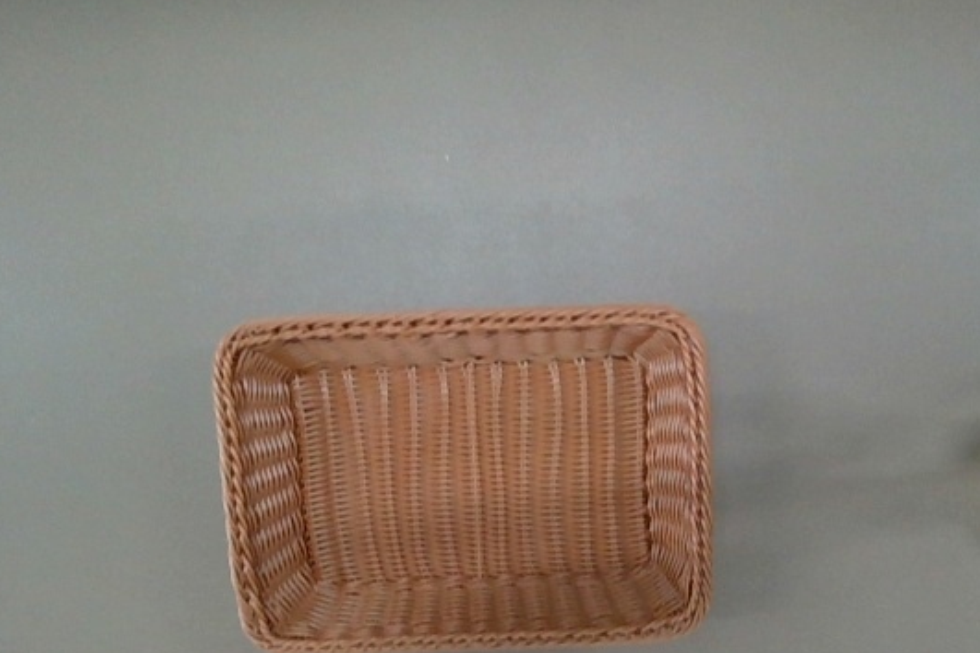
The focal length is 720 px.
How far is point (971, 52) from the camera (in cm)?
54.2
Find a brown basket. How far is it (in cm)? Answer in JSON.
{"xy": [451, 478], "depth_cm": 56.4}
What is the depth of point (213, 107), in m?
0.527
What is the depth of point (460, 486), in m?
0.565
